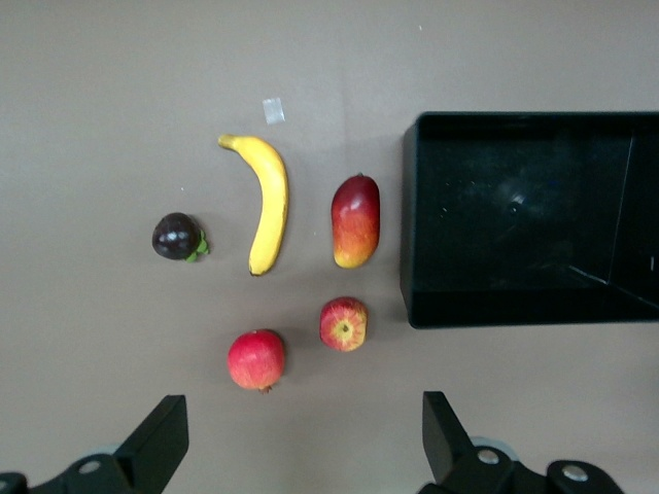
| estimated depth of the red-yellow mango (cm) | 49.3 |
| straight-line distance the spot at (146, 130) to the spot at (616, 312) (cm) | 63.7 |
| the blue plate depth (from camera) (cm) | not in the image |
| red pomegranate position in the image | (257, 360) |
| yellow banana position in the image | (268, 203) |
| pixel of the apple | (344, 322) |
